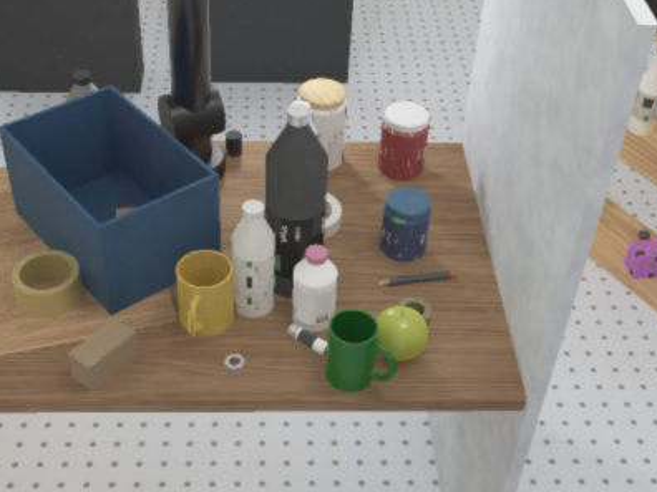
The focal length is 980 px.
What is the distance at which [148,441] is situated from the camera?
208.0cm

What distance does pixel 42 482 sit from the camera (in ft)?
6.527

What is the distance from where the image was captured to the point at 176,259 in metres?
1.473

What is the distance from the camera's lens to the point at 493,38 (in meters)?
1.576

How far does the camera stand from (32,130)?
1.535 metres

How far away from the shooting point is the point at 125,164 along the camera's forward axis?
167.4 centimetres

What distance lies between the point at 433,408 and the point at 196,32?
2.181 ft

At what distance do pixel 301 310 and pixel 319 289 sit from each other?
5.6 centimetres

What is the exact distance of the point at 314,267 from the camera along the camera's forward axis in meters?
1.379

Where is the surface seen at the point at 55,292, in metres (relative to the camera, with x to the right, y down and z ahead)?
(-0.393, 0.067, 1.408)

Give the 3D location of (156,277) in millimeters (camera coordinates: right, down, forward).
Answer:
(-257, 47, 1465)

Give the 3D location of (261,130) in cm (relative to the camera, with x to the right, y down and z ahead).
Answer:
(-20.2, -34.9, 295.6)

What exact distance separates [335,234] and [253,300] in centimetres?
23.4

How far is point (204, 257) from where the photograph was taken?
1.428m

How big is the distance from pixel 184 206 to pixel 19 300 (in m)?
0.282

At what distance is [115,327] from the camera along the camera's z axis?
53.64 inches
